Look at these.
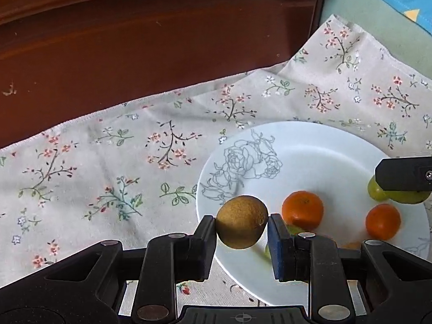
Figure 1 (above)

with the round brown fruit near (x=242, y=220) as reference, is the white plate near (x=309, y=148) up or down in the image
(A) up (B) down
A
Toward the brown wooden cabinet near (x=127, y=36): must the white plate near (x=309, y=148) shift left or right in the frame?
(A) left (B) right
A
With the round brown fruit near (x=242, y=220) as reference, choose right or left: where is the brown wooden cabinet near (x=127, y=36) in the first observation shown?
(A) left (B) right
A
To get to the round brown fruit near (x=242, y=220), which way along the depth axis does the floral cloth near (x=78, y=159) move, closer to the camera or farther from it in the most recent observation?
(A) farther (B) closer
B
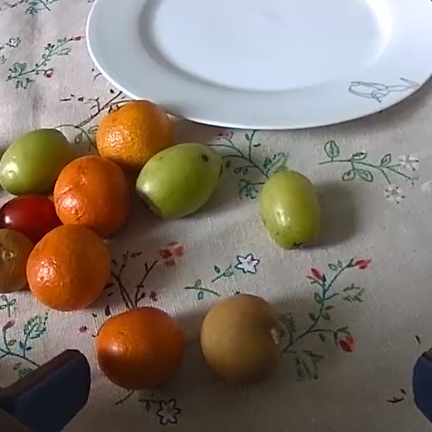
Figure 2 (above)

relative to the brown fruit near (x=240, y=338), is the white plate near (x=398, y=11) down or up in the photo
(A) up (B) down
A
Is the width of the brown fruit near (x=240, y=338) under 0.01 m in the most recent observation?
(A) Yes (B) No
B
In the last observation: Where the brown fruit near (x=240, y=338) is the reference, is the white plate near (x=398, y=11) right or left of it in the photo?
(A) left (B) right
B
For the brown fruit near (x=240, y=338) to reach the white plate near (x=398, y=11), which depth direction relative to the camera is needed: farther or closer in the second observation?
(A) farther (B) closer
A
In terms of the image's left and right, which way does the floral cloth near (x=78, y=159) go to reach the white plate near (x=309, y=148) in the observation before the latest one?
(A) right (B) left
A
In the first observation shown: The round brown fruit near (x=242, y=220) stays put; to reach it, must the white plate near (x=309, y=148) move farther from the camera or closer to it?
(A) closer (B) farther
A
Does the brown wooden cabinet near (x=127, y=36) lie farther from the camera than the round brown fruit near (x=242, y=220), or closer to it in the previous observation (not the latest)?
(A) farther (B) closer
A
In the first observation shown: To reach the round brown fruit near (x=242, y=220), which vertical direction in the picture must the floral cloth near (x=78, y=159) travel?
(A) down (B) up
A
